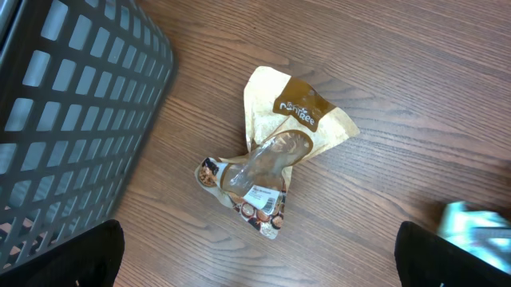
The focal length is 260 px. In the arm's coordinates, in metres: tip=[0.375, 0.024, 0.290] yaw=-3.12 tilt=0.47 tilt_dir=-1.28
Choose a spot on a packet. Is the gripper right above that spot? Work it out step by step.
Packet: pixel (297, 126)
Spot straight below the gripper: (281, 169)
Error right in the image ≈ 0.019 m
Error up in the image ≈ 0.056 m
Image right, in the arm's axes = (cos(yaw), sin(yaw)) = (cos(-3.12), sin(-3.12)) = (-1.000, -0.022)
Image up, in the arm's axes = (-sin(yaw), cos(yaw)) = (0.022, -1.000)
Move = error right * image right + error up * image up = 0.019 * (-1.000, -0.022) + 0.056 * (0.022, -1.000) = (-0.018, -0.056) m
Target = tip + move = (0.375, 0.024) + (-0.018, -0.056) = (0.357, -0.032) m
Distance to move = sqrt((-0.018)^2 + (-0.056)^2) = 0.059 m
Lined up (within 0.02 m)? 0.059 >= 0.02, so no
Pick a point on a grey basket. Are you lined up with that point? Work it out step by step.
Grey basket: pixel (89, 66)
Spot straight below the gripper: (281, 169)
Error right in the image ≈ -0.173 m
Error up in the image ≈ 0.104 m
Image right, in the arm's axes = (cos(yaw), sin(yaw)) = (cos(-3.12), sin(-3.12)) = (-1.000, -0.022)
Image up, in the arm's axes = (-sin(yaw), cos(yaw)) = (0.022, -1.000)
Move = error right * image right + error up * image up = -0.173 * (-1.000, -0.022) + 0.104 * (0.022, -1.000) = (0.175, -0.100) m
Target = tip + move = (0.375, 0.024) + (0.175, -0.100) = (0.550, -0.076) m
Distance to move = sqrt(0.175^2 + (-0.100)^2) = 0.202 m
Lined up (within 0.02 m)? 0.202 >= 0.02, so no
